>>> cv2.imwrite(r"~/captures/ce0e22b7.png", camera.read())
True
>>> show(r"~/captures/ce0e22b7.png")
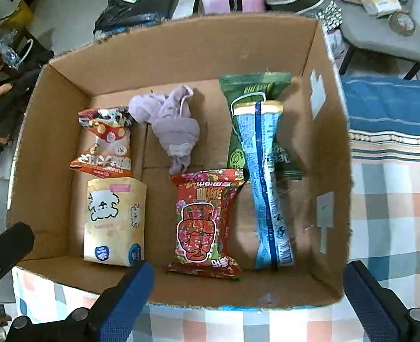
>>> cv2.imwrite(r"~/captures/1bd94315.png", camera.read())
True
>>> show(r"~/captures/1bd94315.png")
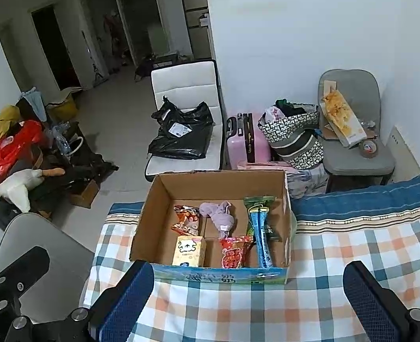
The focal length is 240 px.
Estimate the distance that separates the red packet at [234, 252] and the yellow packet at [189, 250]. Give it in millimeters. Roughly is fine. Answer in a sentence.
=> The Euclidean distance from the red packet at [234, 252] to the yellow packet at [189, 250] measures 100 mm.
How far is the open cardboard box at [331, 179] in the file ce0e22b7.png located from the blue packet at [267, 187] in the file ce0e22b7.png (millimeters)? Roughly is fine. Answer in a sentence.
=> The distance separating the open cardboard box at [331, 179] in the file ce0e22b7.png and the blue packet at [267, 187] in the file ce0e22b7.png is roughly 56 mm.
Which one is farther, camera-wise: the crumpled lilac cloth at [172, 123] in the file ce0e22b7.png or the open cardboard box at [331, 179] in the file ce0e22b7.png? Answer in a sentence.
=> Given the crumpled lilac cloth at [172, 123] in the file ce0e22b7.png and the open cardboard box at [331, 179] in the file ce0e22b7.png, the farther one from the lens is the crumpled lilac cloth.
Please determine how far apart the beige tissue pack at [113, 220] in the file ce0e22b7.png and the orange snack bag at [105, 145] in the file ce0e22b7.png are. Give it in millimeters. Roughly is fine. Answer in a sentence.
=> In the real scene, the beige tissue pack at [113, 220] in the file ce0e22b7.png and the orange snack bag at [105, 145] in the file ce0e22b7.png are separated by 90 mm, point to point.
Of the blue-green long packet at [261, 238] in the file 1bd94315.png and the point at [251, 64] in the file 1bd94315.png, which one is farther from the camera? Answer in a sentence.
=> In terms of distance to the camera, between the point at [251, 64] in the file 1bd94315.png and the blue-green long packet at [261, 238] in the file 1bd94315.png the larger belongs to the point at [251, 64] in the file 1bd94315.png.
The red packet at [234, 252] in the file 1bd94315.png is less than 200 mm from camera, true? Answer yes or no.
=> No
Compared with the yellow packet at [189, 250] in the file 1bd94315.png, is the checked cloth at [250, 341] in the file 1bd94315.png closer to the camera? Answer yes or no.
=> Yes
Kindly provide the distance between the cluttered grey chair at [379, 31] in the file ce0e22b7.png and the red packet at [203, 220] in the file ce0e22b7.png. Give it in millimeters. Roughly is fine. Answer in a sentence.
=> The estimated distance from the red packet at [203, 220] in the file ce0e22b7.png to the cluttered grey chair at [379, 31] in the file ce0e22b7.png is 899 mm.
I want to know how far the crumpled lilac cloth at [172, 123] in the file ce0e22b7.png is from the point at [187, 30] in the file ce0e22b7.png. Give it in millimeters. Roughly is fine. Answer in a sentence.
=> Between the crumpled lilac cloth at [172, 123] in the file ce0e22b7.png and the point at [187, 30] in the file ce0e22b7.png, the distance is 101 mm.
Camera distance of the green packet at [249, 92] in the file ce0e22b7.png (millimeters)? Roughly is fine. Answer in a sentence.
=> The distance between the lens and the green packet at [249, 92] in the file ce0e22b7.png is 237 mm.
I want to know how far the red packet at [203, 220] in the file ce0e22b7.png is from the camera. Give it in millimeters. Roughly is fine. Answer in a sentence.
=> From the lens, the red packet at [203, 220] in the file ce0e22b7.png is about 232 mm away.
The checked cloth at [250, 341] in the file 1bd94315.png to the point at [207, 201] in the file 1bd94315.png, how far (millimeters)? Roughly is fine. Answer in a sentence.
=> Measured point to point, the checked cloth at [250, 341] in the file 1bd94315.png and the point at [207, 201] in the file 1bd94315.png are 385 mm apart.
